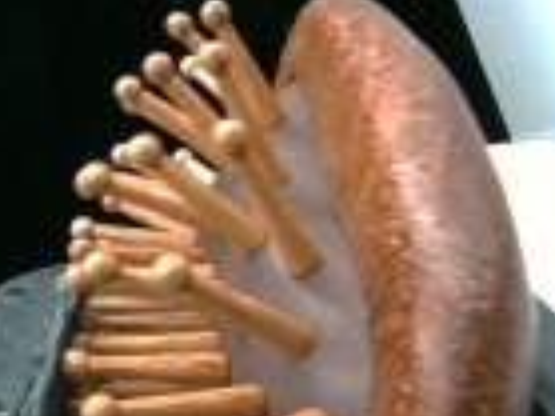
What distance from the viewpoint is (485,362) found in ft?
0.224

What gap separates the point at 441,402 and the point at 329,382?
0.053 feet

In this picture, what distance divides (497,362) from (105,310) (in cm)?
4.4

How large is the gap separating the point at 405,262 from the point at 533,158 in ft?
1.711

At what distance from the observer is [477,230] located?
7.3cm

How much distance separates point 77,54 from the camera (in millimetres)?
1355

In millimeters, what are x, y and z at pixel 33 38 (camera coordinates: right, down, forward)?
(-372, -258, 1311)

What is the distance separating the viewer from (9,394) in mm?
75

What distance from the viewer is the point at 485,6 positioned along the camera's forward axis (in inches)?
66.38

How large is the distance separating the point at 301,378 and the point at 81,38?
52.98 inches

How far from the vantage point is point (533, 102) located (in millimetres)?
1735

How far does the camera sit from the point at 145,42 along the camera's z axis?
4.689ft

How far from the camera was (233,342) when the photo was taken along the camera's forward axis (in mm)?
91

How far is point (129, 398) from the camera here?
87mm

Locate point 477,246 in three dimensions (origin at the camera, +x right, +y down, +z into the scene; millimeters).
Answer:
(16, 3, 72)

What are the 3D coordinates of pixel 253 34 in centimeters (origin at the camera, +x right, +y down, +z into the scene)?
(-4.6, -29.4, 151.4)
